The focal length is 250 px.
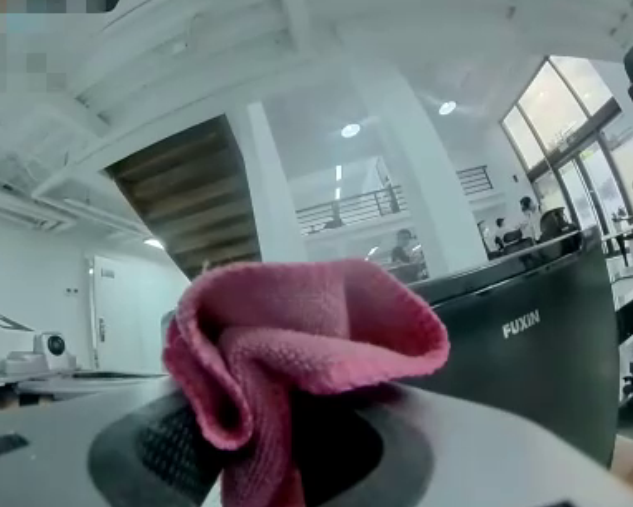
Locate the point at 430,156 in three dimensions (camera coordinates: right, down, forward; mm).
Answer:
(590, -479, 1217)

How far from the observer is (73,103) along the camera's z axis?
1.107m

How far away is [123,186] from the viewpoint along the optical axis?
1.943m

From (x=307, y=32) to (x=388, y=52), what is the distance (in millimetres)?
586

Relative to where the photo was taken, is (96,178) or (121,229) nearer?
(96,178)

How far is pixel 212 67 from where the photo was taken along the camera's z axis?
1418mm

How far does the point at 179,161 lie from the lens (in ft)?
6.596

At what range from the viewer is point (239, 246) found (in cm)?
277.8

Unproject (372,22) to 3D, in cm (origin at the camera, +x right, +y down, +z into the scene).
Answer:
(48.4, -161.8, 141.7)

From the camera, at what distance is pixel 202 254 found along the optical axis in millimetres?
2757

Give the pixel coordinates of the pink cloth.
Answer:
[287,357]

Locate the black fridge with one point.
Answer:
[542,338]

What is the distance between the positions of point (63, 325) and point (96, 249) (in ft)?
4.016

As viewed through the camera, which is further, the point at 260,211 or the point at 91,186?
the point at 91,186

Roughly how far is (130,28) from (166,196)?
1.635 metres

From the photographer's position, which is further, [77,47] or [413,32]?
[413,32]

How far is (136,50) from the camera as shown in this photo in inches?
41.87

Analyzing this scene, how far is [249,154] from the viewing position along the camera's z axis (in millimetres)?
1542

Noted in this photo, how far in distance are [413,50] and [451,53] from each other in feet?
1.216
